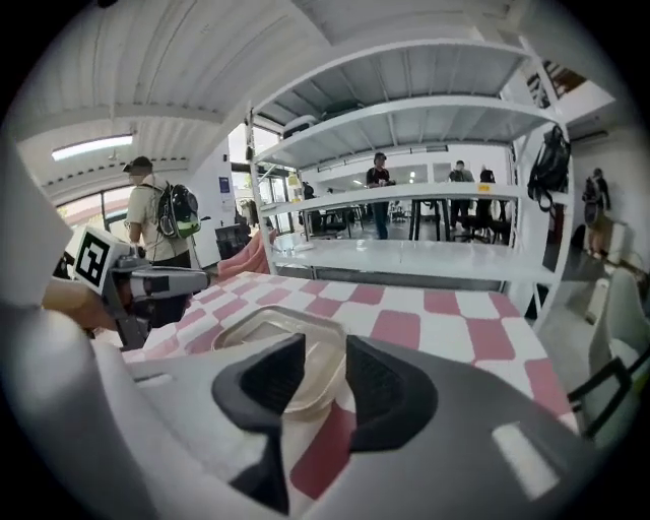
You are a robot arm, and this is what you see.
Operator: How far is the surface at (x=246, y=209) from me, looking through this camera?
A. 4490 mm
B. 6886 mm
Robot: A
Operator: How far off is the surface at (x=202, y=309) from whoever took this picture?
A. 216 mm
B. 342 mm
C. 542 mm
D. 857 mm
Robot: B
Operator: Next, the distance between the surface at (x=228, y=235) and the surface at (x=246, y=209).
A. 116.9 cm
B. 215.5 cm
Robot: A
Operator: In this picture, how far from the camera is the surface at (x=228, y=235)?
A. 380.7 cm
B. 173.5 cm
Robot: A
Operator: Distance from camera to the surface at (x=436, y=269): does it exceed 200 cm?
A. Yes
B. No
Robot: B
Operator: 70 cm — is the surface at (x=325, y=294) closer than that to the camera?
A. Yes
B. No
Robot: A
